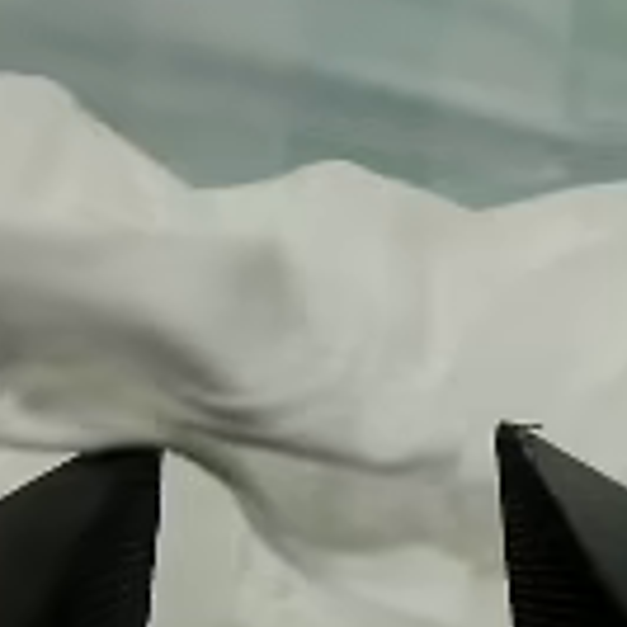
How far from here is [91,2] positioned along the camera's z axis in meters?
0.247

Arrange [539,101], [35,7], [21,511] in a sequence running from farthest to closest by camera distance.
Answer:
1. [539,101]
2. [35,7]
3. [21,511]

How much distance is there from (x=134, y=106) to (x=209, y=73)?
0.020 meters

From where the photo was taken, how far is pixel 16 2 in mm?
240

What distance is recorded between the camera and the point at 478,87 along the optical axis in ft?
0.941

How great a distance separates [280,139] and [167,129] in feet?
0.090

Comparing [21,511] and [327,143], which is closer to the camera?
[21,511]

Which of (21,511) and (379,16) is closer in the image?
(21,511)

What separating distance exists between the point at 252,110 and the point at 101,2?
41 millimetres

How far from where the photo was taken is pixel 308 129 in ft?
0.879

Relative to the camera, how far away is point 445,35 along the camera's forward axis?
28.3 cm

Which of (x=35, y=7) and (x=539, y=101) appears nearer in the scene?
(x=35, y=7)

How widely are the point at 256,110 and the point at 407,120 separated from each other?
4.0cm

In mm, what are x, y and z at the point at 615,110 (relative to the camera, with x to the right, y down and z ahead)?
(82, -55, 304)

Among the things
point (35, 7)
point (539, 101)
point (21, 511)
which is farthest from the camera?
point (539, 101)

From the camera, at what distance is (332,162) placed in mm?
269

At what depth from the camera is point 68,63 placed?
24.5 cm

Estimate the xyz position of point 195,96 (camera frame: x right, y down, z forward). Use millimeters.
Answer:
(-27, -49, 257)

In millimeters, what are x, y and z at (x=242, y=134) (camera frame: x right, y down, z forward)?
(-16, -41, 261)

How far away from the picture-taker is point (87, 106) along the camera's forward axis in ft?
0.811

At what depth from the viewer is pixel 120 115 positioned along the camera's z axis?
0.820 ft

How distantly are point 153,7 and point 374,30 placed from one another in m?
0.055

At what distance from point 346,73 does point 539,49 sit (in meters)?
0.057
